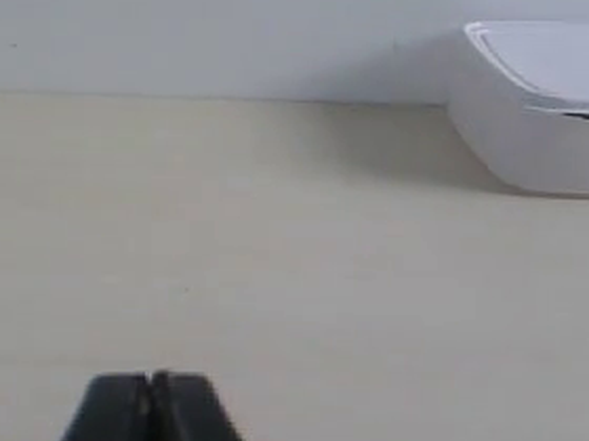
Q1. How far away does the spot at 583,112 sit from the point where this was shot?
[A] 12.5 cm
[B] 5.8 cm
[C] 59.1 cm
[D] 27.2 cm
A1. [C]

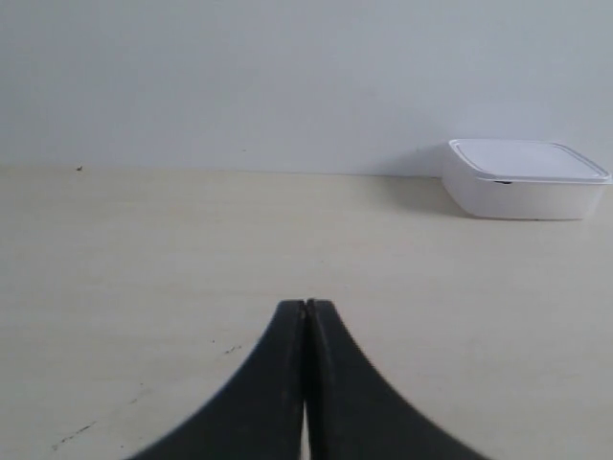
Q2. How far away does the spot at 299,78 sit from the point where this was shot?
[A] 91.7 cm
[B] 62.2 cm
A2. [B]

